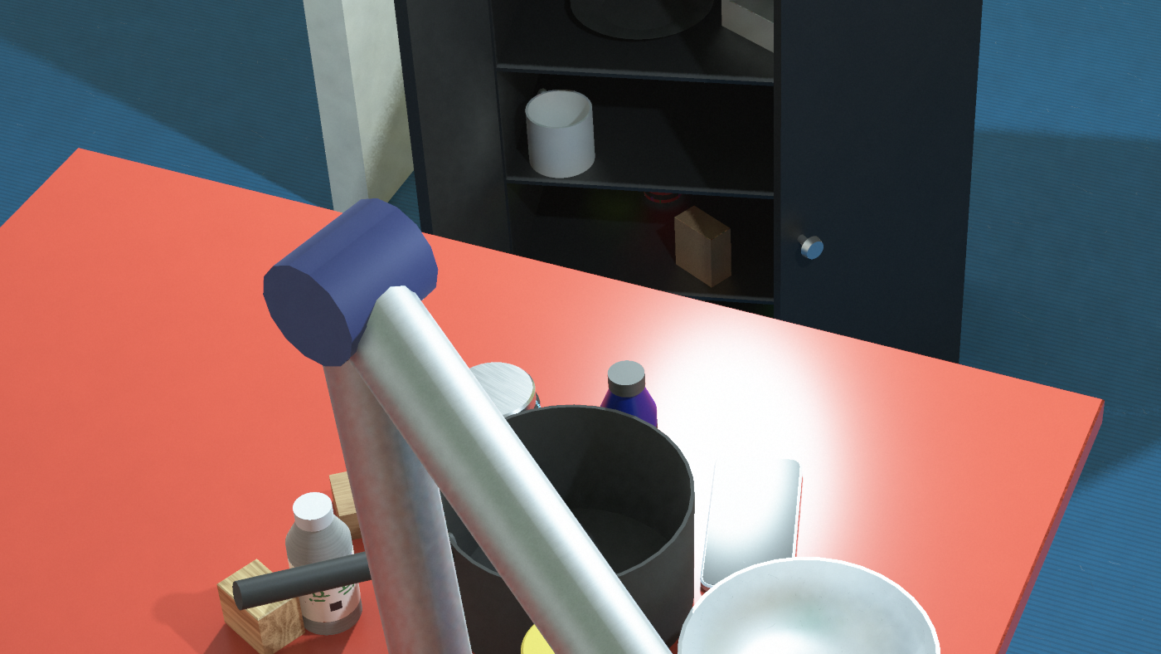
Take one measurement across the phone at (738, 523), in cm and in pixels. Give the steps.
Real size ~ 7.4 cm
Opposite edges: (707, 521), (797, 529)
Size in the image = sqrt((797 - 707)**2 + (529 - 521)**2) = 90 px
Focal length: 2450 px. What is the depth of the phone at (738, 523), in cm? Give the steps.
Distance = focal length * real size / size in the image = 2450 * 7.4 / 90 = 201.4 cm
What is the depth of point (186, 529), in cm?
203.9
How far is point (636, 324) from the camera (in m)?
2.208
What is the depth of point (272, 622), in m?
1.908
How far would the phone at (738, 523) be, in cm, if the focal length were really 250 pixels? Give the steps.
Distance = focal length * real size / size in the image = 250 * 7.4 / 90 = 20.6 cm
